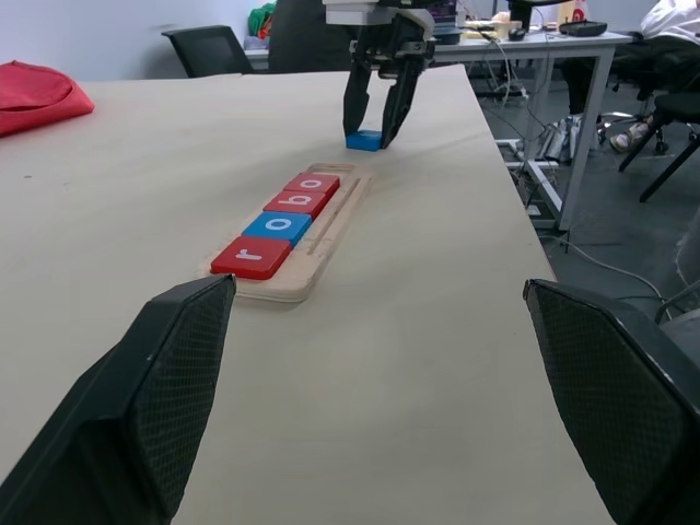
How far away does pixel (230, 189) sit from the point where this was shot? In this image, the depth of pixel (230, 189) is roughly 31.4 cm.
Is pixel (317, 325) in excess of 40 cm from the lens? Answer yes or no. No
Find the distance between pixel (574, 306) and the camera. Pixel (574, 306) has a depth from the camera of 7.9 cm.
Give me the depth of pixel (324, 258). Relative to the camera, pixel (324, 258) sits at a depth of 21.6 cm.
I need to know which is nearer the camera, pixel (155, 398) or pixel (3, 91). From the camera's viewpoint, the closer of pixel (155, 398) and pixel (3, 91) is pixel (155, 398).
I'm wondering how far pixel (574, 306) is from pixel (3, 91). Between pixel (3, 91) and pixel (574, 306), the distance is 64.6 cm.
What distance separates pixel (203, 328) from the camera? The distance from the camera to pixel (203, 328) is 7.9 cm.
